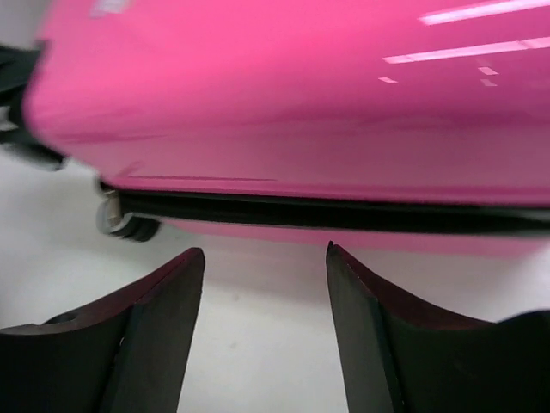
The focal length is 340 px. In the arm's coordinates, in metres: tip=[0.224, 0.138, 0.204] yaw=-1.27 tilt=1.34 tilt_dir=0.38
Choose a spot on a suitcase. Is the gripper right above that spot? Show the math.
Suitcase: at (381, 124)
Going straight down, the gripper lands at: (344, 314)
Error right in the picture: about 0.058 m
Error up in the picture: about 0.044 m
Picture right, in the arm's axes = (cos(yaw), sin(yaw)) = (cos(-1.27), sin(-1.27)) = (0.296, -0.955)
Picture up, in the arm's axes = (-sin(yaw), cos(yaw)) = (0.955, 0.296)
Move = error right * picture right + error up * picture up = 0.058 * (0.296, -0.955) + 0.044 * (0.955, 0.296) = (0.059, -0.042) m
Target = tip + move = (0.224, 0.138) + (0.059, -0.042) = (0.283, 0.096) m
Distance to move = sqrt(0.059^2 + (-0.042)^2) = 0.072 m
Lined up (within 0.02 m)? 0.072 >= 0.02, so no
